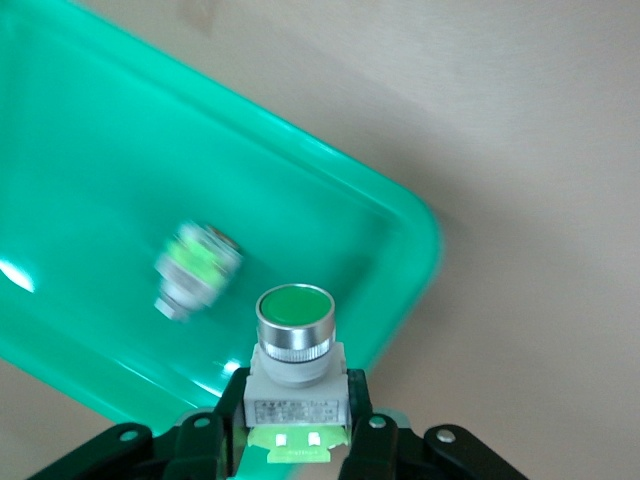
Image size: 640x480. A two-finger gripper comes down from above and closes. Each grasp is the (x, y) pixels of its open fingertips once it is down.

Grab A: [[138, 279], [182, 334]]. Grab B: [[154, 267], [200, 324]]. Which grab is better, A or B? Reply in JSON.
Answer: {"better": "B", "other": "misses"}

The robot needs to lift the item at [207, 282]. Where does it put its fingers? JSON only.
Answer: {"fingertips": [[158, 246], [232, 298]]}

